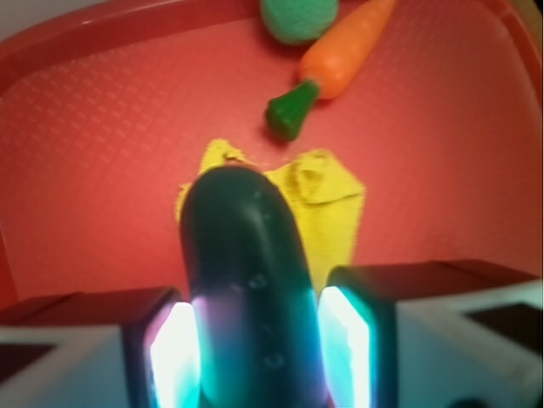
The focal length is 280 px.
> In this picture, how far from the camera is the spot at 463,254? Use mm. A rough figure will do. Format: JSON
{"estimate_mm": 168}
> Is there a yellow cloth in this image? Format: JSON
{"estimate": true}
> I want to know how far the spot at 484,206 is from the teal ball at pixel 297,19. Use mm. A rough figure will do. Format: JSON
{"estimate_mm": 162}
